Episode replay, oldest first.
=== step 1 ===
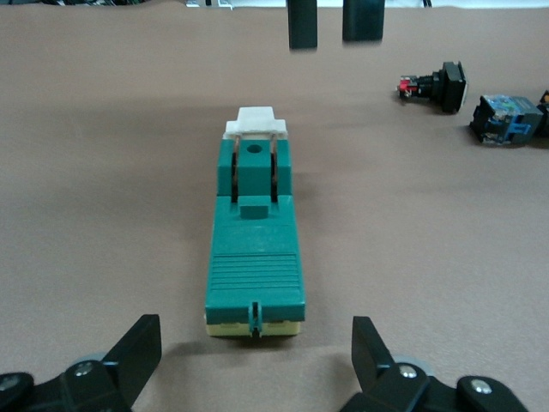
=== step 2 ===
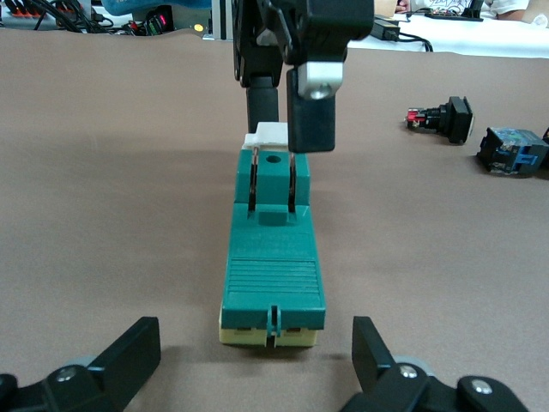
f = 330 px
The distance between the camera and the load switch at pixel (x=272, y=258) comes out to 15 centimetres.
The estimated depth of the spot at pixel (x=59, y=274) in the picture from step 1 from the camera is 18 centimetres.
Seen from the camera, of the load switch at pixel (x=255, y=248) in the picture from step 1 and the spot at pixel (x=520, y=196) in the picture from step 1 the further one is the spot at pixel (x=520, y=196) in the picture from step 1.
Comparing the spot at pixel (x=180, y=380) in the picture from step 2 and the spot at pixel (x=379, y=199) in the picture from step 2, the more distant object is the spot at pixel (x=379, y=199) in the picture from step 2.
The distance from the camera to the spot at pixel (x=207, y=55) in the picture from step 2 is 55 centimetres.
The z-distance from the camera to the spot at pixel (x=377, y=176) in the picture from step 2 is 28 centimetres.
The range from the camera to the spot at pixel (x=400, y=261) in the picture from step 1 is 19 centimetres.
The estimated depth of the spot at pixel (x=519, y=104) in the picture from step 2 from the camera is 45 centimetres.
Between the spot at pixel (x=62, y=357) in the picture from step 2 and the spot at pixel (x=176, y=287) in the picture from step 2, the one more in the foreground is the spot at pixel (x=62, y=357) in the picture from step 2.
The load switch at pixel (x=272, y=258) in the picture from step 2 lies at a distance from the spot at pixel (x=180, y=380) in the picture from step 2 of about 6 centimetres.
